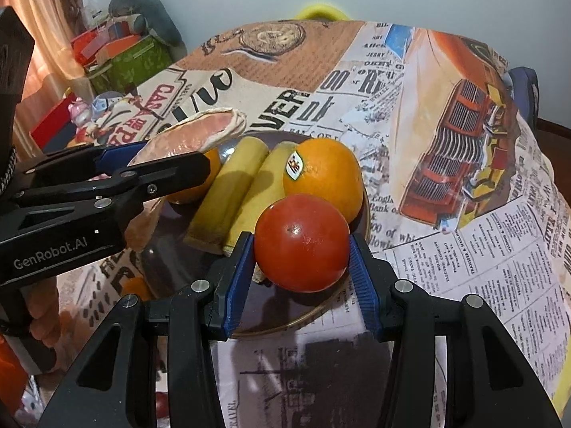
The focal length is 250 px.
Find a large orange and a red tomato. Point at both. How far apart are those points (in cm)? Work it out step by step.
Large orange: pixel (323, 168), depth ≈ 14.6 cm
Red tomato: pixel (301, 238), depth ≈ 10.0 cm
Difference in the image plane ≈ 3.4 cm
Depth difference = 14.6 - 10.0 = 4.6 cm
Straight-line distance = √(difference in the image plane² + depth difference²) = √(3.4² + 4.6²) = 5.7 cm
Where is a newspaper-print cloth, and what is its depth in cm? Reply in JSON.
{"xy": [469, 211], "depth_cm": 17.4}
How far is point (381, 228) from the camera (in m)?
0.181
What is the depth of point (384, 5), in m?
0.896
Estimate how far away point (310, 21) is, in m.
0.470
